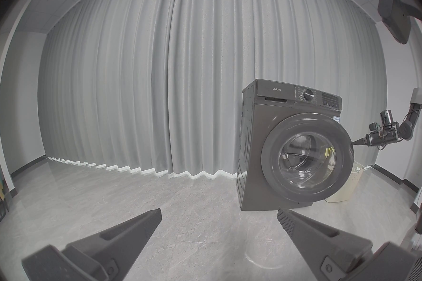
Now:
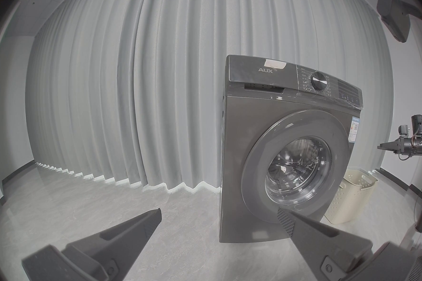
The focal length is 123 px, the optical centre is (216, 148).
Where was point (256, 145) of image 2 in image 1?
[271, 132]
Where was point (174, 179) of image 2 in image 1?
[197, 167]
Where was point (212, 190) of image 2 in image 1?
[228, 176]
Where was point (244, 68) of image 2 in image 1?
[265, 88]
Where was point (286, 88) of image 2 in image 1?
[288, 99]
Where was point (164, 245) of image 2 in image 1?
[197, 215]
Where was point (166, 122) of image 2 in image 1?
[194, 120]
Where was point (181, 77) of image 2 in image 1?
[208, 84]
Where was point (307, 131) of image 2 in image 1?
[301, 125]
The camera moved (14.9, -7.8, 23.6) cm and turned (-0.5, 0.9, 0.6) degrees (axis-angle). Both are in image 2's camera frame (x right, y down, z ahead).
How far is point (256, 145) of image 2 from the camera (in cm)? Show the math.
Same point in image 1: (271, 132)
Lens distortion: small
Without the rotation = (271, 132) rotated by (0.5, -0.9, -0.6) degrees = (269, 130)
Shift in y = 130 - 145 = -15 px
Pixels from centre = 130 - 148 = -18 px
Depth = (focal length * move down - pixels from centre * move ahead) / shift = (123 * (-7.8) - (-18) * 23.6) / (-15) = (-959.4 - (-424.8)) / (-15) = -534.6 / (-15) = 35.6 cm
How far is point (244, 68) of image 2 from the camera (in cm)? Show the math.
Same point in image 1: (265, 88)
Lens distortion: too large to triangulate
Depth by eye ≈ 29.8 cm
